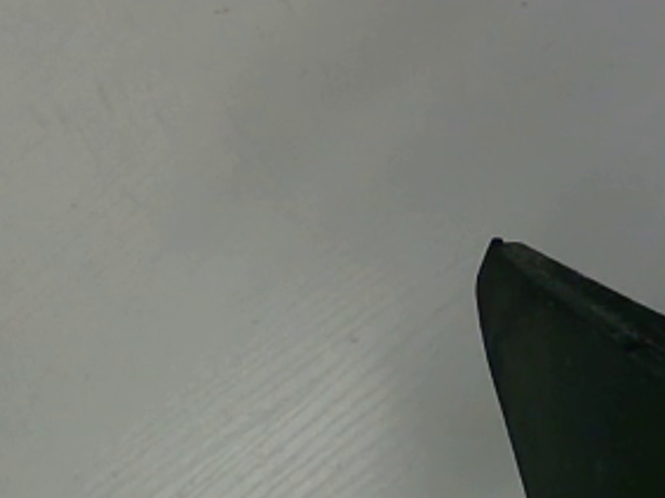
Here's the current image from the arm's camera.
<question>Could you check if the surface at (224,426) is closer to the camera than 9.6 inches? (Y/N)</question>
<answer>N</answer>
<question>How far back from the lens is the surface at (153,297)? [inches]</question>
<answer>15.3 inches</answer>
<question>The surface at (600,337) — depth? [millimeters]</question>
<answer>107 millimeters</answer>
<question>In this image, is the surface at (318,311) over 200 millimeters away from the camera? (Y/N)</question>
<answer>Y</answer>
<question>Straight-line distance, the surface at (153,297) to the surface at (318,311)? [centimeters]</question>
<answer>7.1 centimeters</answer>
